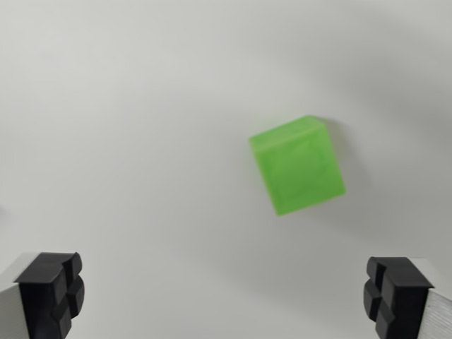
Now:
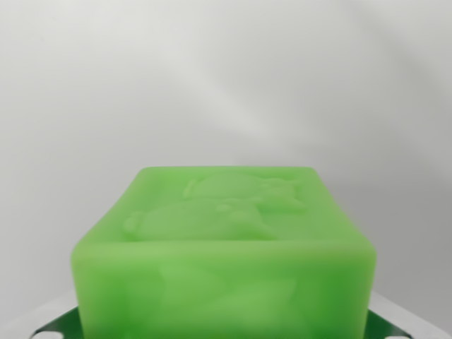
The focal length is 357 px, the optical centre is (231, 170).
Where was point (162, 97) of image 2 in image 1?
[202, 119]
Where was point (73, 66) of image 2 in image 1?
[149, 116]
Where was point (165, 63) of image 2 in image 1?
[199, 100]
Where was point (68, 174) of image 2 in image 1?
[160, 178]
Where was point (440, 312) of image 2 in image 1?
[406, 204]
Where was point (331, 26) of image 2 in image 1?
[285, 54]
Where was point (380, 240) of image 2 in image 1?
[352, 168]
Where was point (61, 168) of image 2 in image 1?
[155, 175]
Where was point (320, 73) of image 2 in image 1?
[287, 81]
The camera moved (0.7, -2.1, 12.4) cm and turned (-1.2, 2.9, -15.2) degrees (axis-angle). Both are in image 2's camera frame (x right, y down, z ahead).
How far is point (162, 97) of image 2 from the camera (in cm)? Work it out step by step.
In image 1: (202, 119)
Lens distortion: small
Without the rotation = (202, 119) rotated by (1.2, -2.9, 15.2) degrees = (199, 103)
Disparity in x = 199 - 162 = 37 px
Pixels from centre = 199 - 231 = -32 px
Depth = (focal length · move right - pixels from centre · move ahead) / disparity = (357 · 0.7 - (-32) · 12.4) / 37 = (249.9 - (-396.8)) / 37 = 646.7 / 37 = 17.5 cm
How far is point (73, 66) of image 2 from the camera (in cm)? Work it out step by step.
In image 1: (149, 116)
Lens distortion: small
Without the rotation = (149, 116) rotated by (1.2, -2.9, 15.2) degrees = (148, 85)
Disparity in x = 148 - 73 = 75 px
Pixels from centre = 148 - 231 = -83 px
Depth = (focal length · move right - pixels from centre · move ahead) / disparity = (357 · 0.7 - (-83) · 12.4) / 75 = (249.9 - (-1029.2)) / 75 = 1279.1 / 75 = 17.1 cm
